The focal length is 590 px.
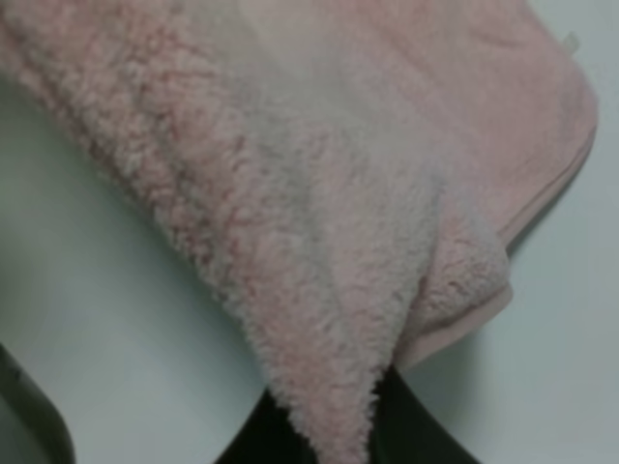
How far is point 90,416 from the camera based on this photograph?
250 mm

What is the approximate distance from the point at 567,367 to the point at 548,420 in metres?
0.027

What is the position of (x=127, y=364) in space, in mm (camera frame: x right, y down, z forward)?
(-79, 57, 254)

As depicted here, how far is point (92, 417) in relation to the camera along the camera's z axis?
0.821 feet

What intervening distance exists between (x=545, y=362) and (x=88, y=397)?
20.7 cm

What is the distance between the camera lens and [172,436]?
0.833 ft

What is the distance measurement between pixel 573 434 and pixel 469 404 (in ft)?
0.173

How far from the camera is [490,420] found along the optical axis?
0.277 meters

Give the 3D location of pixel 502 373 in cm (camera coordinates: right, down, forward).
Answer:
(9.0, 6.6, 27.9)

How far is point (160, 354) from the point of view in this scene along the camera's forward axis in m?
0.256

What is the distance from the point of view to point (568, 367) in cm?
28.4

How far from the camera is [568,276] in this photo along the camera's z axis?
0.286 metres

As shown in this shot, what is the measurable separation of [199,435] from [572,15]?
10.36 inches

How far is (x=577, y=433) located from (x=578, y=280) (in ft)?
0.237

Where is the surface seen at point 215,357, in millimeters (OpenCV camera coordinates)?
(-42, 55, 258)

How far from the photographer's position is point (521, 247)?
28.4 centimetres

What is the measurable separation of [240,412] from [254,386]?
0.013m

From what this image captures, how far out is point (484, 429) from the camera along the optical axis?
276 mm
